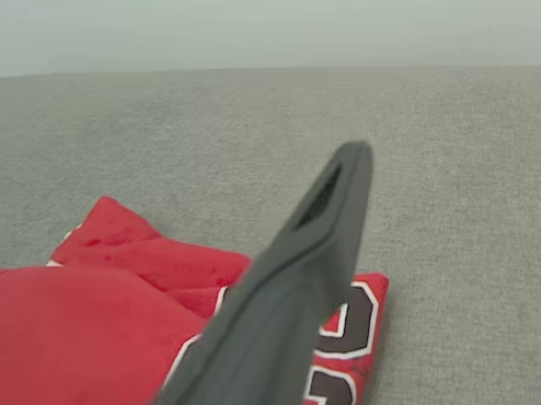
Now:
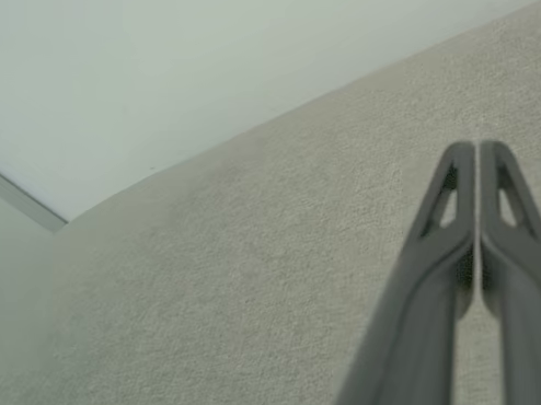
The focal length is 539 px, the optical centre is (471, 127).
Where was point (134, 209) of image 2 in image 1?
[36, 106]
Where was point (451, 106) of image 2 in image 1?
[414, 137]
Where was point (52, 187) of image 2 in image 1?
out of view
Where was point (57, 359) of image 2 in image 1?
out of view
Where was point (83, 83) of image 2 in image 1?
out of view
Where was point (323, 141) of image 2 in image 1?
[274, 119]
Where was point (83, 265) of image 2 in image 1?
out of view
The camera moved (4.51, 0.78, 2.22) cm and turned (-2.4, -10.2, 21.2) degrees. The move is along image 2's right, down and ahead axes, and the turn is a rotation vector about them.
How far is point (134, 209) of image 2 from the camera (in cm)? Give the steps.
Same point in image 1: (36, 106)
Lens distortion: too large to triangulate
Depth ~ 57.1 cm
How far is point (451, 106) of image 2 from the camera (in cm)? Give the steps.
Same point in image 1: (414, 137)
Lens distortion: small
Without the rotation = (414, 137) rotated by (2.4, 10.2, -21.2) degrees = (511, 117)
Shift in x = 511 - 451 = 60 px
Pixels from centre = 511 - 471 = 40 px
Depth = (focal length * move right - pixels from centre * move ahead) / shift = (539 * 4.51 - 40 * 2.22) / 60 = (2430.89 - 88.8) / 60 = 2342.09 / 60 = 39.0 cm
